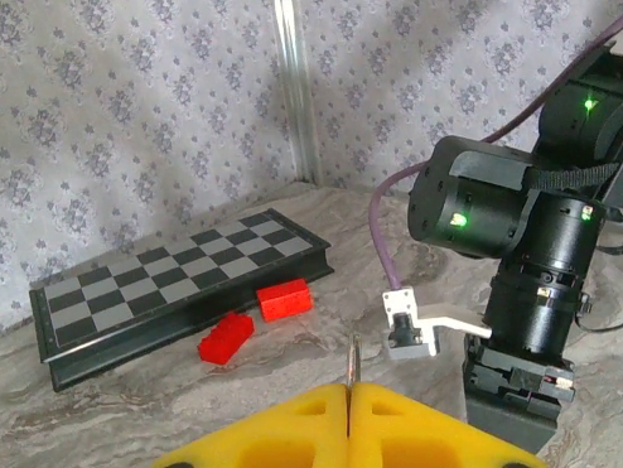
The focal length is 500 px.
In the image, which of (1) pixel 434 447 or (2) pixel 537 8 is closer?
(1) pixel 434 447

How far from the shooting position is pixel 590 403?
41.7 cm

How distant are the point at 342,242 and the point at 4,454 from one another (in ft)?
1.561

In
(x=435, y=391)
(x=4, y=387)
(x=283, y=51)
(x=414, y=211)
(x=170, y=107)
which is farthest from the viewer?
(x=283, y=51)

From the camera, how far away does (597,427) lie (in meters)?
0.396

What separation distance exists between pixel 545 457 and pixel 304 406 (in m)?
0.380

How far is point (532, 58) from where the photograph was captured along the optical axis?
2.368ft

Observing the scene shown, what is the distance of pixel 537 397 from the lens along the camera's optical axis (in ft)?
1.009

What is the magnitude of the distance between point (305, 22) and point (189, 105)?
0.962 ft

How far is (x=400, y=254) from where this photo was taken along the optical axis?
69.8 cm

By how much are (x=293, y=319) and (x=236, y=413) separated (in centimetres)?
14.8

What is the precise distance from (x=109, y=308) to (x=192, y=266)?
11.3cm

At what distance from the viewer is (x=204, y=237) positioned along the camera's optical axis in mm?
737

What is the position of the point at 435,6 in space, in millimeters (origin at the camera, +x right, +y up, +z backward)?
(201, 368, -784)

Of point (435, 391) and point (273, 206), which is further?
point (273, 206)

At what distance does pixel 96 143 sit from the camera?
0.734m

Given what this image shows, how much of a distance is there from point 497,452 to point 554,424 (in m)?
0.288

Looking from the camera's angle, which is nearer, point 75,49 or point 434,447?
point 434,447

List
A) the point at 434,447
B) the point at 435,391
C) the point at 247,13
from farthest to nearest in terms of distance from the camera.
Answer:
1. the point at 247,13
2. the point at 435,391
3. the point at 434,447

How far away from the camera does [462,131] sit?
84.2 centimetres

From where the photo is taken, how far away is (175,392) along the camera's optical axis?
1.668 ft

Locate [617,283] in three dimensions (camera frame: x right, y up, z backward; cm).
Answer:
(36.3, -5.9, -56.5)

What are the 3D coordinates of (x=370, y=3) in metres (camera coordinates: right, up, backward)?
(0.103, 0.403, -0.852)
